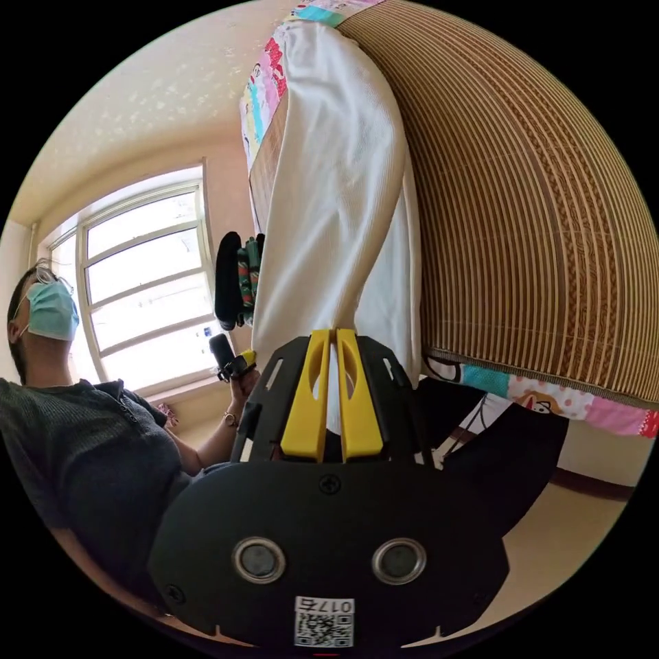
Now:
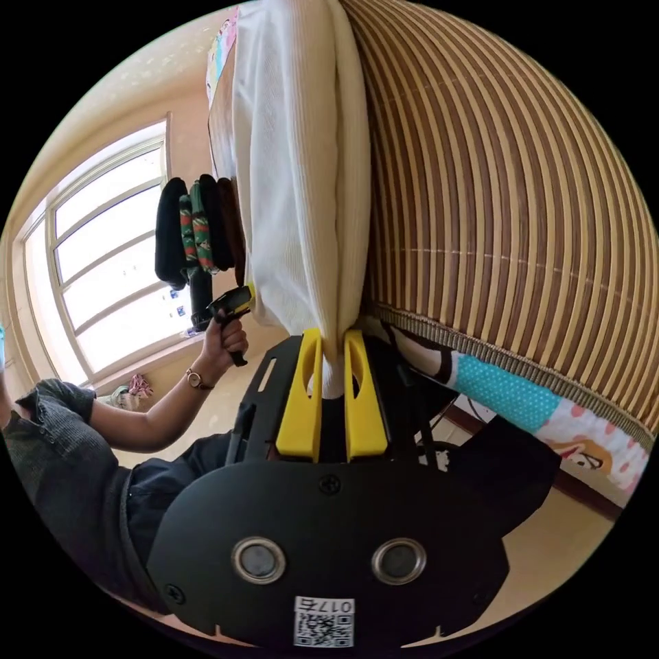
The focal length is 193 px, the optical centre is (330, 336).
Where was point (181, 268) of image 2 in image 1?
[239, 312]
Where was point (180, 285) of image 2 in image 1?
[233, 326]
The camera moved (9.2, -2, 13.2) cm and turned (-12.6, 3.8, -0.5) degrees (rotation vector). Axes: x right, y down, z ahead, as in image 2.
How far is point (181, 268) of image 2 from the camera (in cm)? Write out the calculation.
Same point in image 1: (239, 312)
Lens distortion: too large to triangulate
Depth by eye ≈ 50.9 cm
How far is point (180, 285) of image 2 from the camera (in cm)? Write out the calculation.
Same point in image 1: (233, 326)
Lens distortion: too large to triangulate
Depth by eye ≈ 56.6 cm
